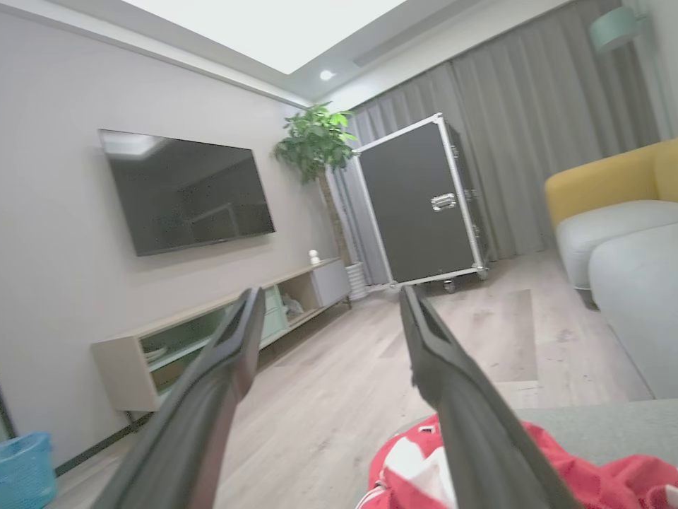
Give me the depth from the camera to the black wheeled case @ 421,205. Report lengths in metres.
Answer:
Around 2.67 m.
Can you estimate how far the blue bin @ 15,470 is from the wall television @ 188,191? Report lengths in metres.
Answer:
Around 1.65 m.
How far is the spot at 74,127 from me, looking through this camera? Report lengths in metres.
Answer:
Around 1.81 m.
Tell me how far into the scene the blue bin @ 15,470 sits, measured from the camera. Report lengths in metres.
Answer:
Around 1.14 m.
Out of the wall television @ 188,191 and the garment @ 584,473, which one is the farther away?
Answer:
The wall television.
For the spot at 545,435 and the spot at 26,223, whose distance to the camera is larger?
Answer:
The spot at 26,223.
